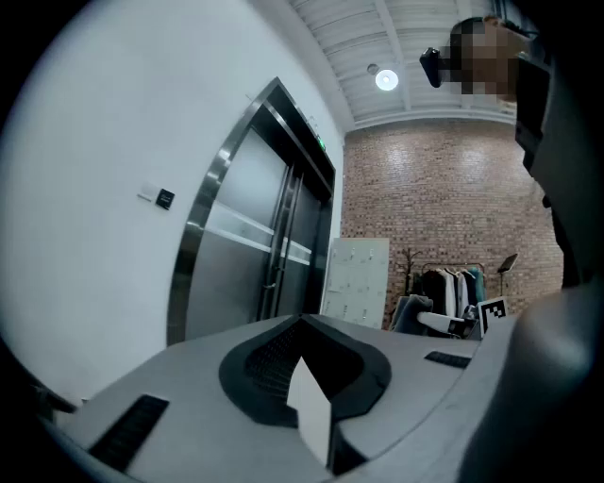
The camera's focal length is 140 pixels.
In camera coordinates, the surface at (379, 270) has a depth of 162.0 cm.
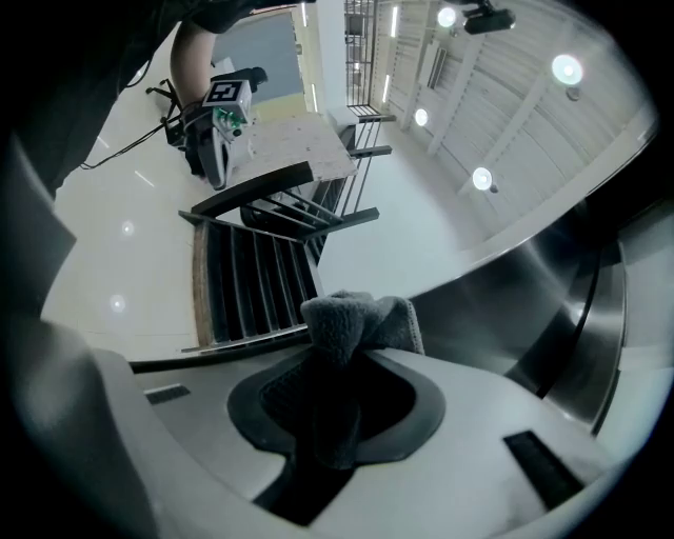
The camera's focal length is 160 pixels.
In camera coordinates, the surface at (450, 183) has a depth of 379.8 cm.
